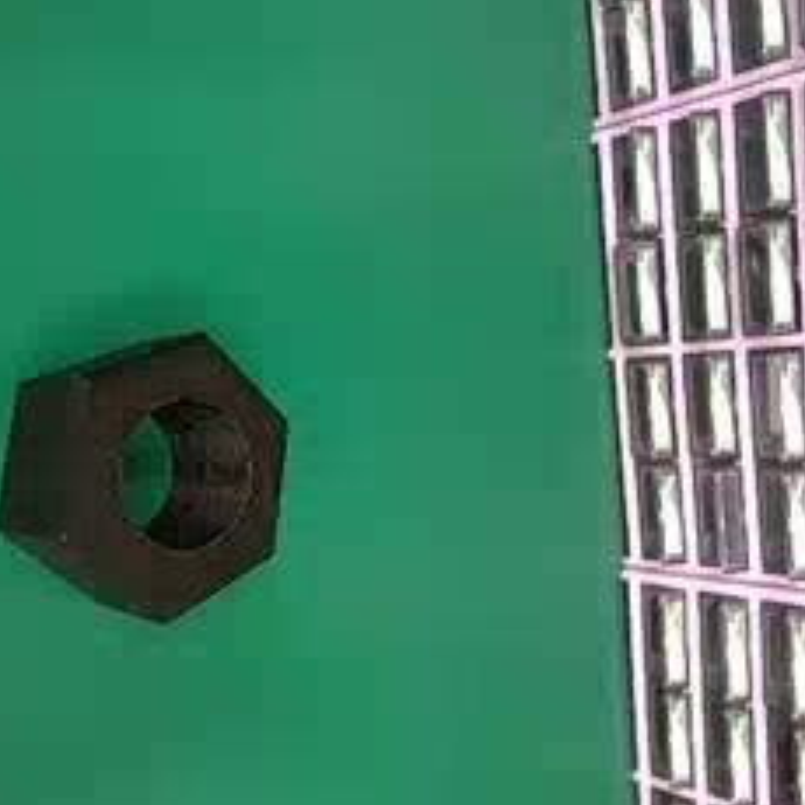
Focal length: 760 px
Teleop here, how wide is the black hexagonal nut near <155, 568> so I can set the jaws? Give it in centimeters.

Approximately 9.2 cm.

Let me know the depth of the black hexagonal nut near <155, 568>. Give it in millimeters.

243 mm, roughly.

